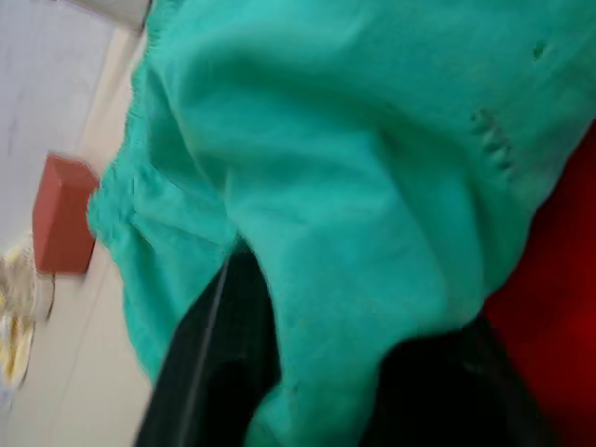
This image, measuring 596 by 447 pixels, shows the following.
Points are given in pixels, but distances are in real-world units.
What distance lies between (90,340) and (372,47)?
0.42 meters

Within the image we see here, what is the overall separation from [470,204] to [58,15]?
722 mm

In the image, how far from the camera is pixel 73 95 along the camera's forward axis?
62.3 centimetres

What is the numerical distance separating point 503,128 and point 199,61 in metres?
0.05

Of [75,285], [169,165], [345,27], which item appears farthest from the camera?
[75,285]

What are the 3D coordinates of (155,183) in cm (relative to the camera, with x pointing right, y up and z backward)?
(-4.7, 1.2, -11.9)

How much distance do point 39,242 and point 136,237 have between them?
0.39 m

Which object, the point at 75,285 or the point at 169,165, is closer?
the point at 169,165

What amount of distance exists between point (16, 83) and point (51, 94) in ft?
0.16

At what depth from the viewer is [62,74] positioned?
0.60 meters

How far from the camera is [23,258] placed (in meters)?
0.60

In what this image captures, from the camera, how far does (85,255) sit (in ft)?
1.44

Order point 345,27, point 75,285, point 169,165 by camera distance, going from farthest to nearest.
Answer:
1. point 75,285
2. point 169,165
3. point 345,27

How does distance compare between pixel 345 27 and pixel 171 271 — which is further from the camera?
pixel 171 271

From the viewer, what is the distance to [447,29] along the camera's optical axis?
0.179 ft

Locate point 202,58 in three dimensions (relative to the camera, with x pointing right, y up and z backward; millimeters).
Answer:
(-16, 28, -62)

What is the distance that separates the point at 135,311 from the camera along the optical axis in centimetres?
11.2

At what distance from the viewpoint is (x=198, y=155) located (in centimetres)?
6.8

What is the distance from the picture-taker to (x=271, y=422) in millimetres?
55

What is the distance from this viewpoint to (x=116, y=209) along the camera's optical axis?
0.475 ft

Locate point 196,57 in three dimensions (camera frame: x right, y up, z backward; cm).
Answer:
(-1.7, 2.8, -6.2)

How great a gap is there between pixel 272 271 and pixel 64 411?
47.5 cm

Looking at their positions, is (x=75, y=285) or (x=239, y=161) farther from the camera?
(x=75, y=285)
